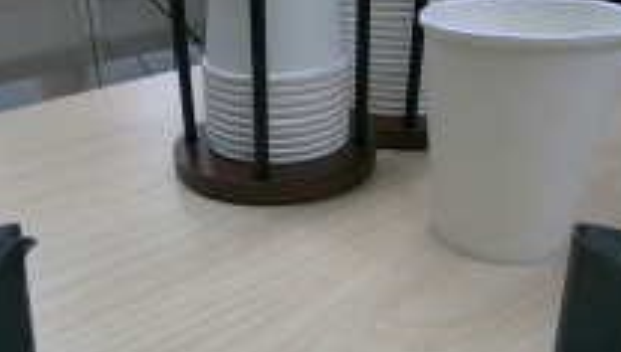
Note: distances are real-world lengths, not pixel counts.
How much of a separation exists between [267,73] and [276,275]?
0.295 ft

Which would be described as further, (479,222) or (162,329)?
(479,222)

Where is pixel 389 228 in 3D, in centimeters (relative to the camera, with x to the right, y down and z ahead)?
(3.3, 2.3, 28.5)

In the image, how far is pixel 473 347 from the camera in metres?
0.214

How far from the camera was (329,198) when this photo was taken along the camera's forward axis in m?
0.311

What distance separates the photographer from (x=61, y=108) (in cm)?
43.8

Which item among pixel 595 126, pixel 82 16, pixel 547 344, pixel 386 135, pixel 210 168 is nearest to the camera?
pixel 547 344

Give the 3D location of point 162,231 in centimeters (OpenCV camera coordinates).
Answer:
(-6.6, 2.5, 28.2)

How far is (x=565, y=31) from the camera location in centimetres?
26.7

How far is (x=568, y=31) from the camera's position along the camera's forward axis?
266 millimetres

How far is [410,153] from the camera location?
361 mm

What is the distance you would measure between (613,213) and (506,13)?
10.2cm

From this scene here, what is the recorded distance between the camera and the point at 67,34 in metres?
1.636

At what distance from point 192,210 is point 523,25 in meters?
0.162

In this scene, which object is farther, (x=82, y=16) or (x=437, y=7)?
(x=82, y=16)

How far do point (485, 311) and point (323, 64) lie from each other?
0.137 meters

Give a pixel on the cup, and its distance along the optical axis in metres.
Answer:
[526,126], 0.234 metres

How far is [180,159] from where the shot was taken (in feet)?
1.065
